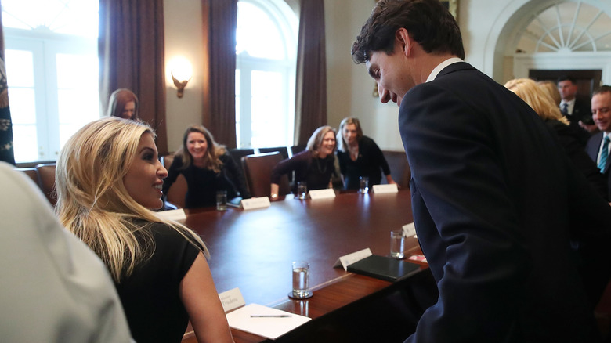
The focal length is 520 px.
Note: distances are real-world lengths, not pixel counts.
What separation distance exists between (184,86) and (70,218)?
4697 mm

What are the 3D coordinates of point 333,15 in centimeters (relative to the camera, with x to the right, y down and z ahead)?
(41, -231, 770)

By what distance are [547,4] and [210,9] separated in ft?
13.4

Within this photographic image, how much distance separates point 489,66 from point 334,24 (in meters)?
2.37

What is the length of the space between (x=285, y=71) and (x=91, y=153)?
637 centimetres

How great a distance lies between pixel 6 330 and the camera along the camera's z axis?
346 mm

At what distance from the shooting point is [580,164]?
2666mm

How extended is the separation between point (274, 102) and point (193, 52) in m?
1.77

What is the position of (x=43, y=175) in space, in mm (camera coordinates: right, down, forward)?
(-1690, 23, 3361)

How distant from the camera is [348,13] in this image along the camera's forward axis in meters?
7.74

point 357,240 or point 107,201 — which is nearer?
point 107,201

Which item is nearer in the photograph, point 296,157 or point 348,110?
point 296,157

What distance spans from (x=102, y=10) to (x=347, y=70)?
12.7ft

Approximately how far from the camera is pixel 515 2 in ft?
21.1

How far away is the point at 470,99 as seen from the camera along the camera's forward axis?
2.89 feet

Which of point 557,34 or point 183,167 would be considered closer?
point 183,167

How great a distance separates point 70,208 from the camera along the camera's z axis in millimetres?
1329

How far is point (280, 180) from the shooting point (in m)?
4.73

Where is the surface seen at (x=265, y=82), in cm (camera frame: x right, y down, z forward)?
(-55, -124, 725)

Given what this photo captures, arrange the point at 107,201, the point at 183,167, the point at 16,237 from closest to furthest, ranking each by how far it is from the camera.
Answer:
the point at 16,237
the point at 107,201
the point at 183,167

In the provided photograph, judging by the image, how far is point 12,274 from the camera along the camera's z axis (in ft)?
1.15

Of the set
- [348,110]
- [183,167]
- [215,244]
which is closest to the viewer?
[215,244]

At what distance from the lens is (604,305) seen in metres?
2.53
